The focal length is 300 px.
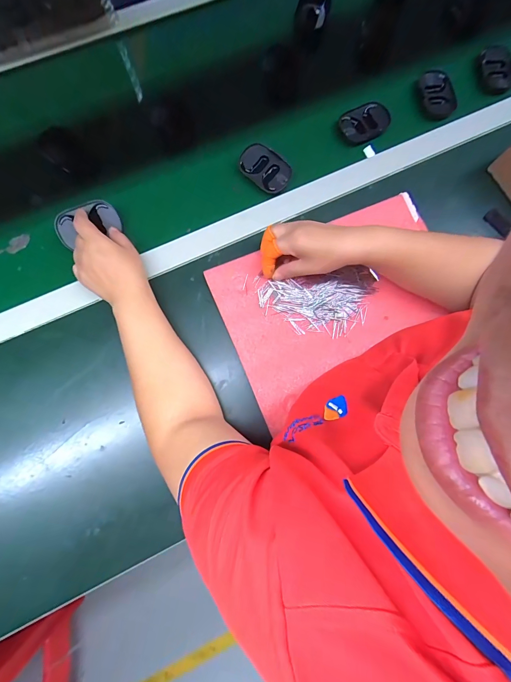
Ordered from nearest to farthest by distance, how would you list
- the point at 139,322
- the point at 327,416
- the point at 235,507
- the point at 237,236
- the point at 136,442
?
1. the point at 235,507
2. the point at 327,416
3. the point at 139,322
4. the point at 136,442
5. the point at 237,236

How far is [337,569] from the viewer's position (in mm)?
140

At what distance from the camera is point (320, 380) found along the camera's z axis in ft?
1.14

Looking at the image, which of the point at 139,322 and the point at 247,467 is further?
the point at 139,322

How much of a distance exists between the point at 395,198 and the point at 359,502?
0.48m

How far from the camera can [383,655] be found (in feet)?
0.38

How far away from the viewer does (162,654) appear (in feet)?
3.45

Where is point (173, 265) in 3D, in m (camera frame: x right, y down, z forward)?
(-0.124, -0.113, 0.449)

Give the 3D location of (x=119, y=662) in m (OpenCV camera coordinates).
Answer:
(-0.460, 1.086, 1.010)

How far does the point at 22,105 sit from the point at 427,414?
783mm

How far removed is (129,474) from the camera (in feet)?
1.31

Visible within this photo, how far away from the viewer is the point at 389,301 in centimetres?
44.6

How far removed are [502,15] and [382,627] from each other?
0.95m

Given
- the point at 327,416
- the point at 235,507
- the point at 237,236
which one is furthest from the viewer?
the point at 237,236

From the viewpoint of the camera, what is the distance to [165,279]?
17.44 inches

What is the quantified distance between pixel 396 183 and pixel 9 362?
64.9 centimetres

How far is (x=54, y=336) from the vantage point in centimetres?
42.6

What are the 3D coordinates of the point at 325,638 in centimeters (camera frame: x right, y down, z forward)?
(3.0, 12.9, 12.9)

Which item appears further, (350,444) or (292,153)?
(292,153)

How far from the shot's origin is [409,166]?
496 millimetres

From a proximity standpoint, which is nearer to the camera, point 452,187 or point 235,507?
point 235,507

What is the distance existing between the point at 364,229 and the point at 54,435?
0.49m

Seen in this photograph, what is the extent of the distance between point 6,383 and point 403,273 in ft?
1.85
